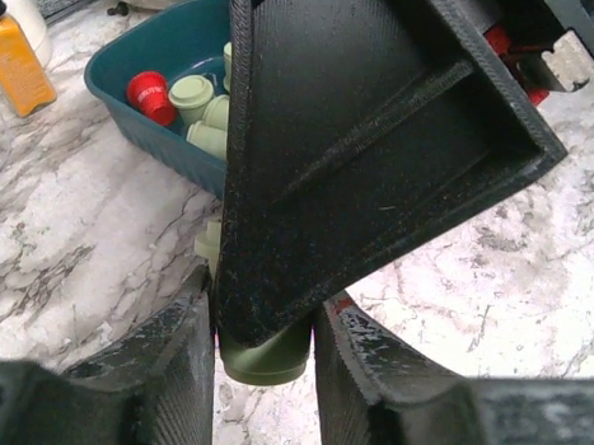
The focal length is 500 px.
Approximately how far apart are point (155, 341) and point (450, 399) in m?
0.063

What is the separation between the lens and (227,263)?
0.114 m

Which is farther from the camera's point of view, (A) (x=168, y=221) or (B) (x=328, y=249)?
(A) (x=168, y=221)

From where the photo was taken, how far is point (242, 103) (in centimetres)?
9.8

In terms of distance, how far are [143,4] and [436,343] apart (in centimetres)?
46.9

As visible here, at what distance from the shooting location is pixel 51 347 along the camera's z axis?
0.314 metres

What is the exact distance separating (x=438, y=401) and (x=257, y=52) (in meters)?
0.076

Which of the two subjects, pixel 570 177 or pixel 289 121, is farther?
pixel 570 177

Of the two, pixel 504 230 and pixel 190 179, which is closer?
pixel 504 230

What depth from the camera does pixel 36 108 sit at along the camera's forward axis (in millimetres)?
469

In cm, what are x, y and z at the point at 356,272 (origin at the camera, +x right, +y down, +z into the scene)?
(1.3, 1.1, 11.0)

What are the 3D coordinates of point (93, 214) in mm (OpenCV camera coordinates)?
(-160, -7, 383)

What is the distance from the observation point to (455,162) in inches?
4.02

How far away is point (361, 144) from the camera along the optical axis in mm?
101

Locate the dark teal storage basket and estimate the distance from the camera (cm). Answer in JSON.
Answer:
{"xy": [141, 65], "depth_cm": 44.3}

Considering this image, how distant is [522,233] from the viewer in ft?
1.141

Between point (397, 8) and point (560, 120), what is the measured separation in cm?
38.1

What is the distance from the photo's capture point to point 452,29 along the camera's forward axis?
84 millimetres
